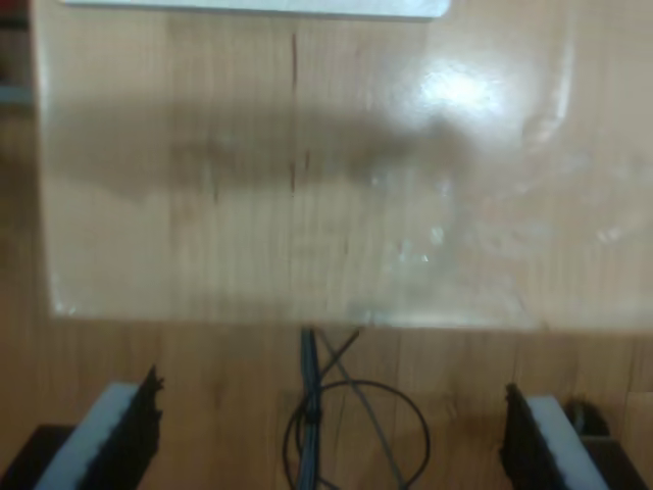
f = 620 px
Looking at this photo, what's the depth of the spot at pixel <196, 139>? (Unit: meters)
0.226 meters

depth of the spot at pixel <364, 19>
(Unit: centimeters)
21.8 centimeters

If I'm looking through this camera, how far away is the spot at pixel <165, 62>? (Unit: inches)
8.6 inches

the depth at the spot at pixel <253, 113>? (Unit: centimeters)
22.5 centimeters

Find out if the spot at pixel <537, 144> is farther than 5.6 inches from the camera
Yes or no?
yes

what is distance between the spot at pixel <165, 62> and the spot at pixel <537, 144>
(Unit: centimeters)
13.8 centimeters

